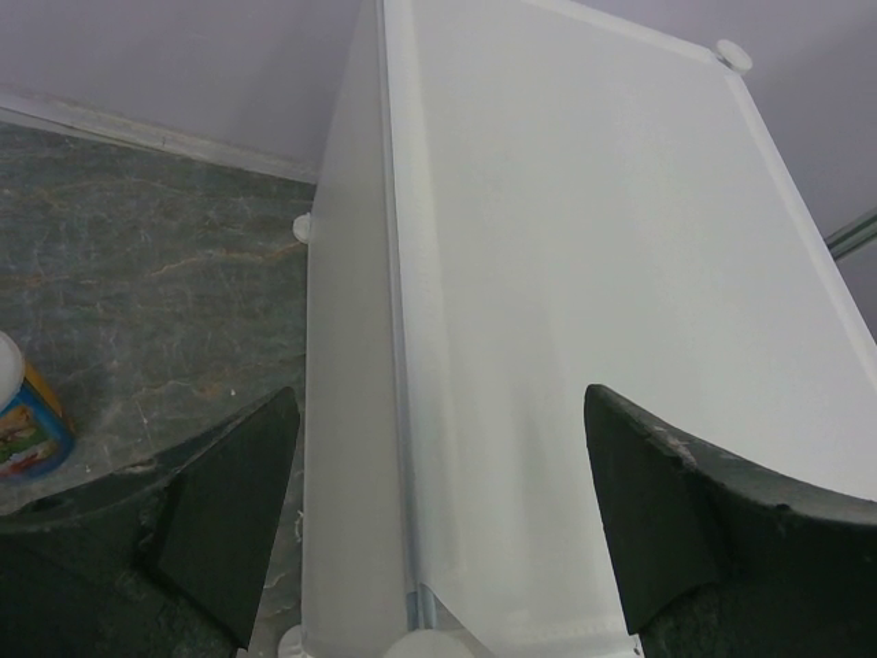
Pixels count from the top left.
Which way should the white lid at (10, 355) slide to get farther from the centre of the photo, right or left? left
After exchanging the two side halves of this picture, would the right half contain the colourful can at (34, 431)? yes
